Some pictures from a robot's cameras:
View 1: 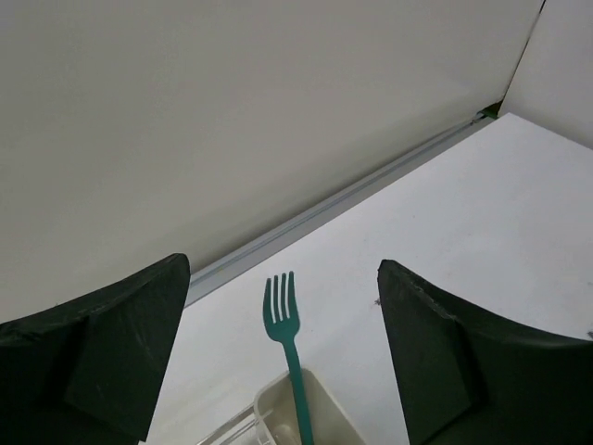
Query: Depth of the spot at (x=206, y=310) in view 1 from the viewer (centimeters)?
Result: 46.4
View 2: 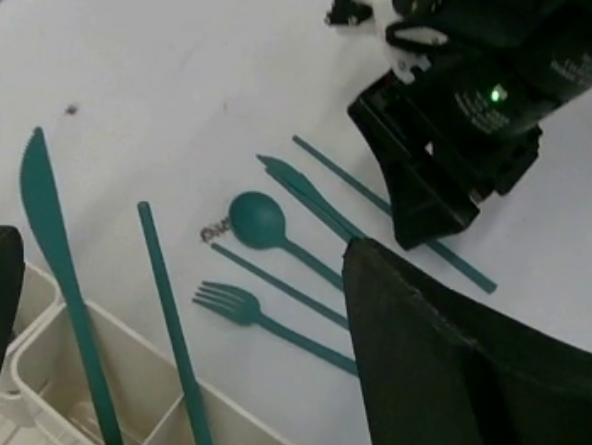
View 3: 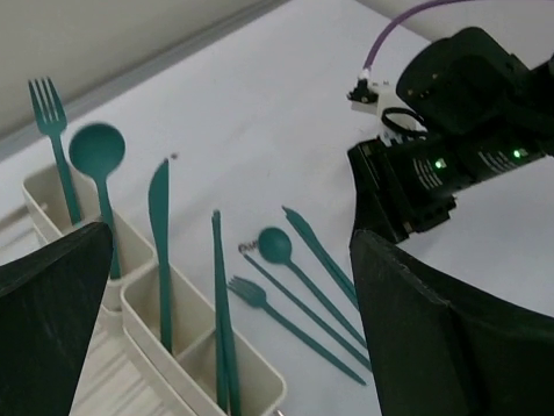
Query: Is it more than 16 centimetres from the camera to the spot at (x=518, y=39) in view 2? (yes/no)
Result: yes
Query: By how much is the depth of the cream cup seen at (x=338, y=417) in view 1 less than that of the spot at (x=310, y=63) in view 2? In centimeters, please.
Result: 36.3
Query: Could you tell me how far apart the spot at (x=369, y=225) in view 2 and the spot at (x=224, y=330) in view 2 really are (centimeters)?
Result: 13.6
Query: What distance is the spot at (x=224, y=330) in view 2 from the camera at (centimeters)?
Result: 46.1
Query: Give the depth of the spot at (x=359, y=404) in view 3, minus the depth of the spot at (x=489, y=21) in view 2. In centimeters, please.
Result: 15.6
